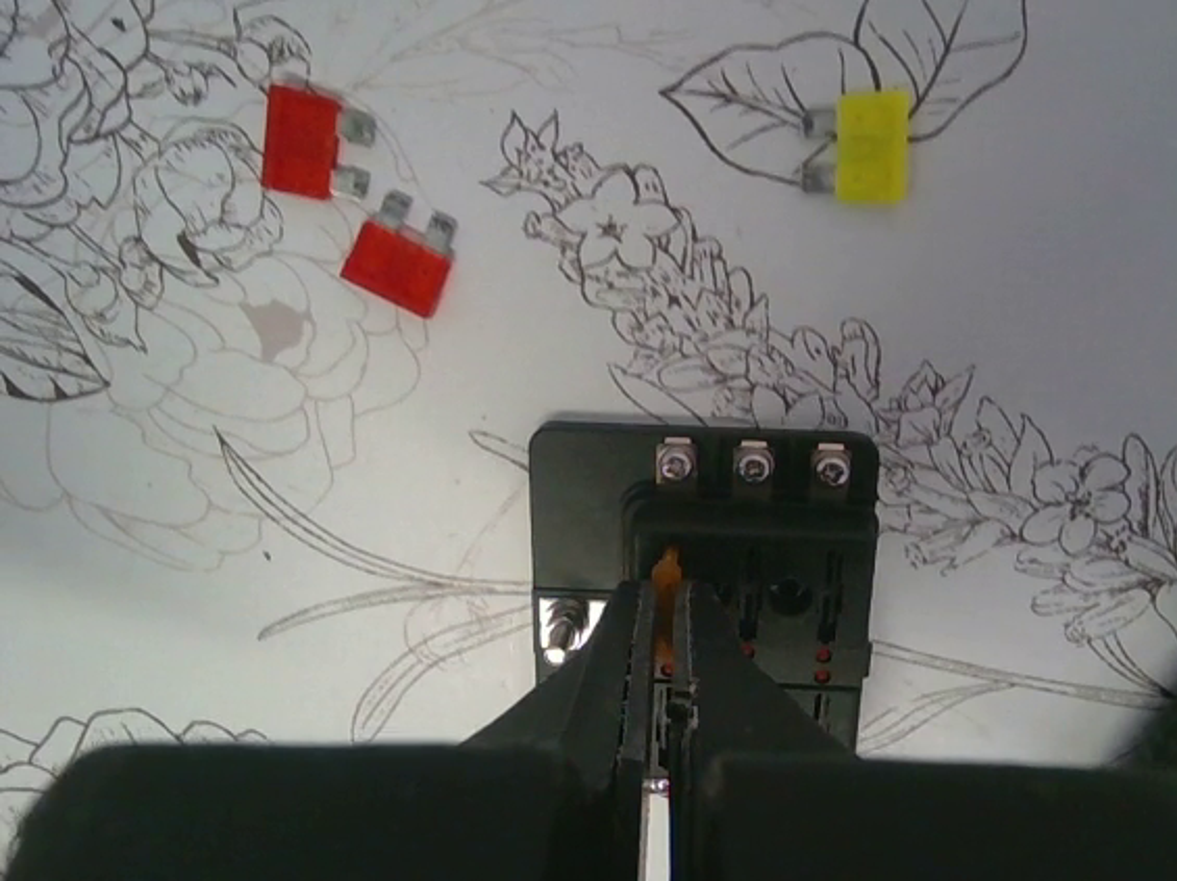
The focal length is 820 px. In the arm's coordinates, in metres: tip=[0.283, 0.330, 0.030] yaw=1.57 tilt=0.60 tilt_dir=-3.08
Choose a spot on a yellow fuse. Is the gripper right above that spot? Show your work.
Yellow fuse: pixel (871, 119)
Where the gripper would land: (652, 551)
Error right in the picture ~ 0.041 m
Error up in the picture ~ 0.084 m
Picture right, in the arm's axes = (cos(yaw), sin(yaw)) = (cos(1.57), sin(1.57)) = (0.001, 1.000)
Picture up, in the arm's axes = (-sin(yaw), cos(yaw)) = (-1.000, 0.001)
Move = error right * picture right + error up * picture up = 0.041 * (0.001, 1.000) + 0.084 * (-1.000, 0.001) = (-0.084, 0.041) m
New position = tip + move = (0.283, 0.330) + (-0.084, 0.041) = (0.199, 0.371) m
Distance to move = sqrt((-0.084)**2 + 0.041**2) = 0.093 m
Lined up (within 0.02 m)? 0.093 >= 0.02, so no
